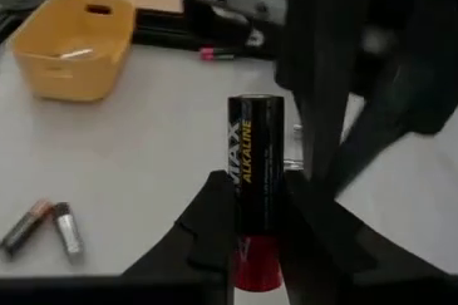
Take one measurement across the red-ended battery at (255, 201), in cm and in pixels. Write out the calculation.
Real size ≈ 4.6 cm
Edges: (255, 96), (255, 290)
Apparent size = 290 - 96 = 194 px
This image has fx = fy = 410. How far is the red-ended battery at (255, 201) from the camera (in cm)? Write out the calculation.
Distance = focal length × real size / apparent size = 410 × 4.6 / 194 = 9.7 cm
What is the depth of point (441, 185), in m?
0.383
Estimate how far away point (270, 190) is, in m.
0.096
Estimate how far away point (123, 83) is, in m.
0.467
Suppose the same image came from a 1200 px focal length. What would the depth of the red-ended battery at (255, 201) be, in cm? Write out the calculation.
Distance = focal length × real size / apparent size = 1200 × 4.6 / 194 = 28.5 cm
